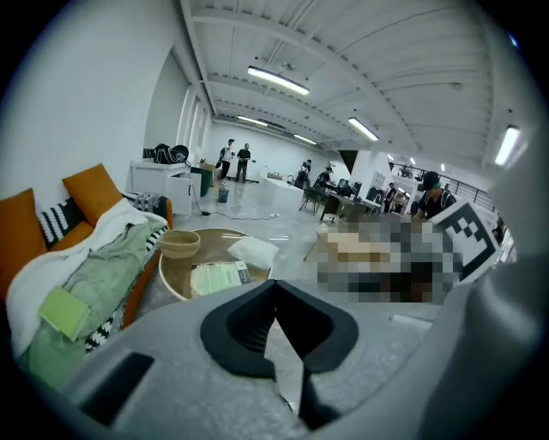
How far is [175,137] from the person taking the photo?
7.215ft

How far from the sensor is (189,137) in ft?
9.573

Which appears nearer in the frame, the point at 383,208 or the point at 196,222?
the point at 196,222

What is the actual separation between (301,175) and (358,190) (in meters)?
2.423

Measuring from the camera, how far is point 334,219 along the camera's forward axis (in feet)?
10.477

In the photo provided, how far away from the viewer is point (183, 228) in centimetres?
148.1

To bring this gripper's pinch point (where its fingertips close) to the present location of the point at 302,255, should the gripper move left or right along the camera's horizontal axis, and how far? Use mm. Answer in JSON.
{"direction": "right", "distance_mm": 347}

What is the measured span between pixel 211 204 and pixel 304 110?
136.53 inches

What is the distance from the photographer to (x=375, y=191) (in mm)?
3799

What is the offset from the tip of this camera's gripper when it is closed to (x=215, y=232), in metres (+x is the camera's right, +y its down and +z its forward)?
(-0.417, 0.059, 0.731)

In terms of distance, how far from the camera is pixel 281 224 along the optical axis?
2.391 meters

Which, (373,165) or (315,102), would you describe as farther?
(373,165)

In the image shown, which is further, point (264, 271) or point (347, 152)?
point (347, 152)

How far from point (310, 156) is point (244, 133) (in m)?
3.117

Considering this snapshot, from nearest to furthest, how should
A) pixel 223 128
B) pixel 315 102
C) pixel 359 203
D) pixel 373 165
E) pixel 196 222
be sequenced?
pixel 196 222, pixel 359 203, pixel 315 102, pixel 373 165, pixel 223 128

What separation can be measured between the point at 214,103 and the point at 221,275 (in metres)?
5.493

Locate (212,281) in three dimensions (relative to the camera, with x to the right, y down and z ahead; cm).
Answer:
(-24.8, 25.9, 45.0)

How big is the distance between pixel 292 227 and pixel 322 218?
1142 millimetres

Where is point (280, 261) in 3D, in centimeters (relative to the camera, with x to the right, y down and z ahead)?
(5.8, 51.2, 139.8)

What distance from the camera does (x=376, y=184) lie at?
3994 millimetres

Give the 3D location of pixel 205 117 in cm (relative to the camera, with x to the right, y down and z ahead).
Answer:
(-249.1, -355.1, 361.9)

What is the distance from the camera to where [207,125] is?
394.5cm

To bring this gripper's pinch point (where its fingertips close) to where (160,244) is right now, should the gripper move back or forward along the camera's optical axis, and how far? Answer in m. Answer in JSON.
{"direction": "forward", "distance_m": 0.378}

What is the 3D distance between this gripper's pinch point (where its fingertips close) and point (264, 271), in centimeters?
55.5

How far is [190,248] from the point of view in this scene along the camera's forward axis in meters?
0.549

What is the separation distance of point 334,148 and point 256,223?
5.256 meters

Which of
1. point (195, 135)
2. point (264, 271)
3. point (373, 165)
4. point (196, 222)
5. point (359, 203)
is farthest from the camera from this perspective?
point (373, 165)
